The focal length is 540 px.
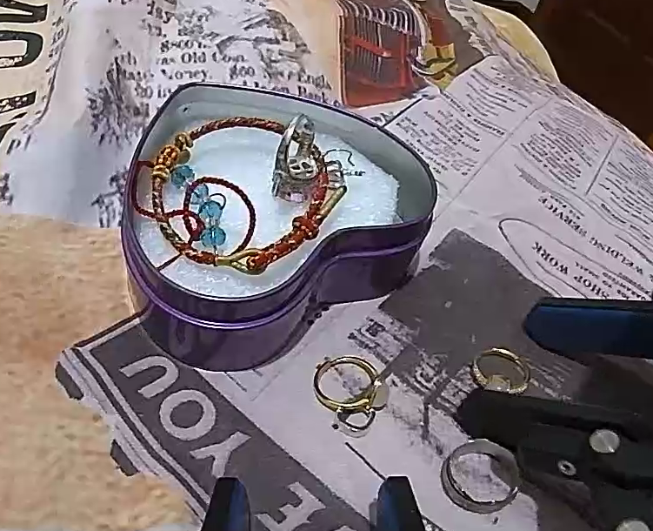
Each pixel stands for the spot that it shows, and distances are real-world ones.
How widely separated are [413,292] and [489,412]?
0.056 m

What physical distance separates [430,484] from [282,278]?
0.068 metres

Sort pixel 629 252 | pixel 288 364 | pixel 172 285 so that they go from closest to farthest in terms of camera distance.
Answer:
pixel 172 285 → pixel 288 364 → pixel 629 252

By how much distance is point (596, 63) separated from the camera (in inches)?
68.34

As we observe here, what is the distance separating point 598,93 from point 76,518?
6.943 feet

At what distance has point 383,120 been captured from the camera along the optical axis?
242 millimetres

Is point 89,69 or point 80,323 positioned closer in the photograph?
point 80,323

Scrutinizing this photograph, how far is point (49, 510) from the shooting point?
0.323 ft

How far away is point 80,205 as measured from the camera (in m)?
0.174

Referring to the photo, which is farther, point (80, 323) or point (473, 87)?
point (473, 87)

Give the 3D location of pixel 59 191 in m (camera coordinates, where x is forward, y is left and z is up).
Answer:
(0.169, 0.091, 0.029)

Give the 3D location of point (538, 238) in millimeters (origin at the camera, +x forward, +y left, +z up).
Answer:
(206, -86, 13)

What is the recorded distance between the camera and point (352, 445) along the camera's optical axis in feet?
0.455

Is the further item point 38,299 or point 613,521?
point 38,299

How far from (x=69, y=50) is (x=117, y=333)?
13.8cm

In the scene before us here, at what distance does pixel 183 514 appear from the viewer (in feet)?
0.367

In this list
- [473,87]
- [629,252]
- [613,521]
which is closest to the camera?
[613,521]

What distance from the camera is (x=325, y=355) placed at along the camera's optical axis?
0.525 ft

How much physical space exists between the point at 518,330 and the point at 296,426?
0.274ft

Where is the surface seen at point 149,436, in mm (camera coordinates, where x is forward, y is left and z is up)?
(129, 46, -43)

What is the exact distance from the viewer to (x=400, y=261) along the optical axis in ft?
0.564

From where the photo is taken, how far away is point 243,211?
0.161 meters
